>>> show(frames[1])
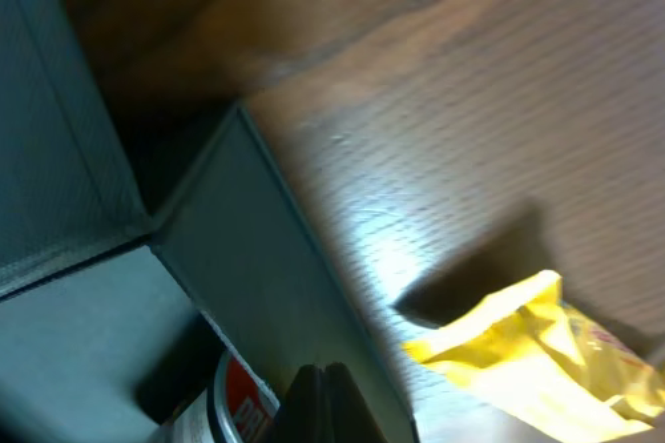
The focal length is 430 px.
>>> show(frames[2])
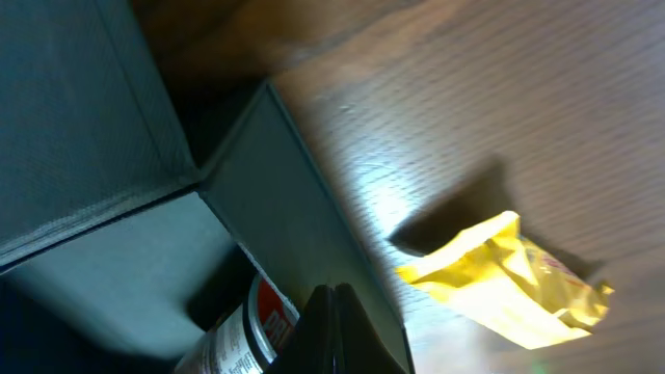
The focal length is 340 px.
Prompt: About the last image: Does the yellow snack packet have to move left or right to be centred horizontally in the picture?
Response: left

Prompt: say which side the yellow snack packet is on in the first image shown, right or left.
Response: right

